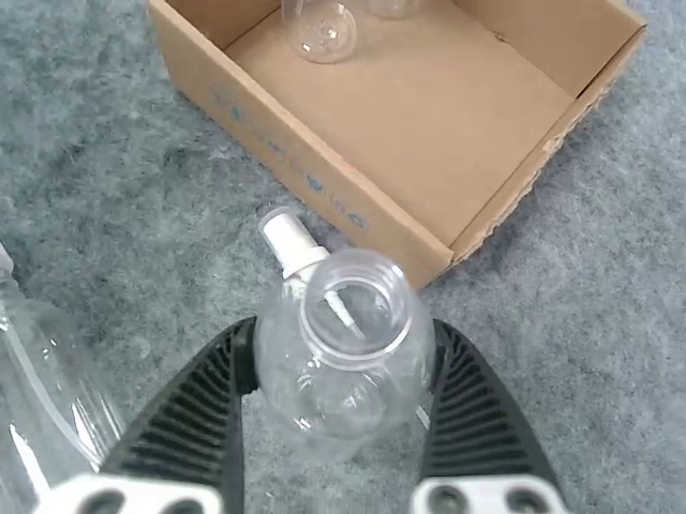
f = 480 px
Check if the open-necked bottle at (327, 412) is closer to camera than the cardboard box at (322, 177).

yes

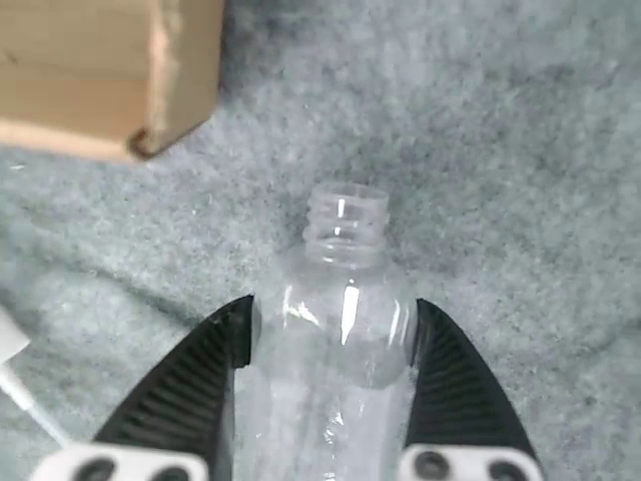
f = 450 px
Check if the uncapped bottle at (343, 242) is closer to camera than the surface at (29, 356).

yes

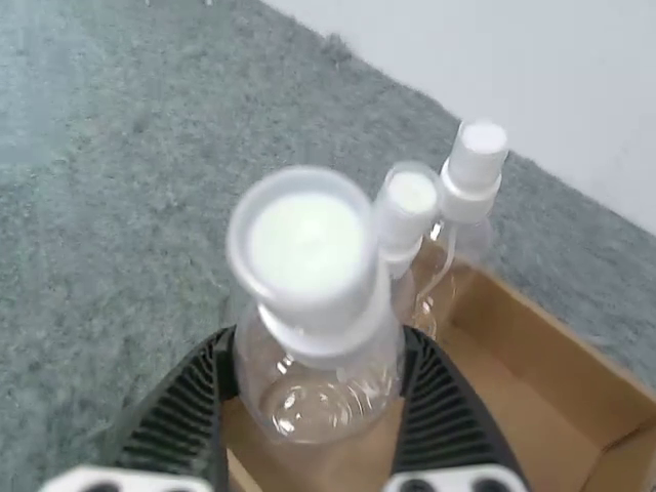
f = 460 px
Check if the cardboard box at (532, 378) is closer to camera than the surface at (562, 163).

yes

